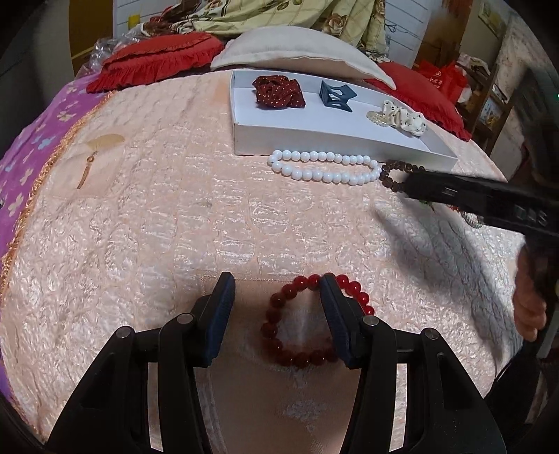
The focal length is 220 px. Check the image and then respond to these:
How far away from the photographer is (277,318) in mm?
115

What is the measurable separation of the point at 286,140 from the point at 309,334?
0.518 ft

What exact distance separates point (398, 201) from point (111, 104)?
18.40 inches

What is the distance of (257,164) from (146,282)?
0.438 feet

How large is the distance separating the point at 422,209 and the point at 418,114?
0.218 metres

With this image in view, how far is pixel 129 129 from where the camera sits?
0.672 ft

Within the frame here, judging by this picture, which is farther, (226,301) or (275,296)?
(275,296)

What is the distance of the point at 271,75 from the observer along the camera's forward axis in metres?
0.276

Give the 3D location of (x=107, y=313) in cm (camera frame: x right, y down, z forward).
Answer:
(-10.4, 5.2, 9.5)

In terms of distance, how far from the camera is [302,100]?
0.854 feet

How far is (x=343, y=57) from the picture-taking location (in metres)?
0.346

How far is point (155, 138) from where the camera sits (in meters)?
0.196

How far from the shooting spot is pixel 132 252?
121 millimetres

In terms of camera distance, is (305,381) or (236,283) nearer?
(305,381)

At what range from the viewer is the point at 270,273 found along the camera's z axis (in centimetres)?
13.1

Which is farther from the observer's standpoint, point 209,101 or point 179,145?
point 209,101

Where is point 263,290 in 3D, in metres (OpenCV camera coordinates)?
(-0.008, 0.036, 0.124)

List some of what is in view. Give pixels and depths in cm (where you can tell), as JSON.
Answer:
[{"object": "cream spotted scrunchie", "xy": [405, 117], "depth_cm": 27.3}, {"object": "bed", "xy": [175, 227], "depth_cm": 13.8}, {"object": "red bead bracelet", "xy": [307, 321]}, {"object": "blue hair clip", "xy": [337, 96], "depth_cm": 27.4}, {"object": "shallow white tray", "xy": [314, 140], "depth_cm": 18.8}, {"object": "dark red scrunchie", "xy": [278, 93], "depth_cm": 24.2}]
